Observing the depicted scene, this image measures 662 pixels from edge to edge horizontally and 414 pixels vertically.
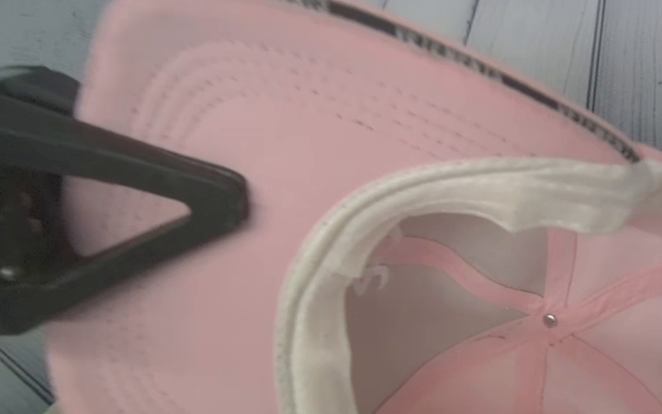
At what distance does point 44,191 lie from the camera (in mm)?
158

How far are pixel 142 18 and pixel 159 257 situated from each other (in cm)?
6.5

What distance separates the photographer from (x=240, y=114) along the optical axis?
14.4cm

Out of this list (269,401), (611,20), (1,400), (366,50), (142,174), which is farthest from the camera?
(1,400)

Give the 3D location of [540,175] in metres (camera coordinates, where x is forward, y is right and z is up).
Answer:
(0.115, 0.055, 0.008)

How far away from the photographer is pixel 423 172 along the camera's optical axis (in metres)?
0.127

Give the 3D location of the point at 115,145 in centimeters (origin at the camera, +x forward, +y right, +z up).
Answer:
(14.3, -5.8, 1.6)

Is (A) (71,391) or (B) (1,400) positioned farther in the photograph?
(B) (1,400)

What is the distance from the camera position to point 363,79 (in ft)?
0.407

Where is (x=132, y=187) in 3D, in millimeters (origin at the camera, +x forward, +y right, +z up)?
(147, -55, 5)

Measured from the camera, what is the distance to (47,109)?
0.145 meters

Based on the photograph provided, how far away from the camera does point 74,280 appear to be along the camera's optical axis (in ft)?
0.523

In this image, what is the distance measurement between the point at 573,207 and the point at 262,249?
9.7 cm

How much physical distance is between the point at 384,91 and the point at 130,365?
0.433ft

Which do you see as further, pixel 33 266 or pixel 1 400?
pixel 1 400

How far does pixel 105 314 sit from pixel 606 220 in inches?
6.49

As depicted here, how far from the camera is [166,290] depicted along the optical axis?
173 mm

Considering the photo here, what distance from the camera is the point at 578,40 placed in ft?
1.586

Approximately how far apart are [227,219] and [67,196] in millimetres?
50

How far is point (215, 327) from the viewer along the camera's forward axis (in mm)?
174

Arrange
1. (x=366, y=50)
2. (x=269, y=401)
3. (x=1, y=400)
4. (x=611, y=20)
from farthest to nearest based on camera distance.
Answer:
(x=1, y=400), (x=611, y=20), (x=269, y=401), (x=366, y=50)

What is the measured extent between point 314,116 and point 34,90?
0.076 m
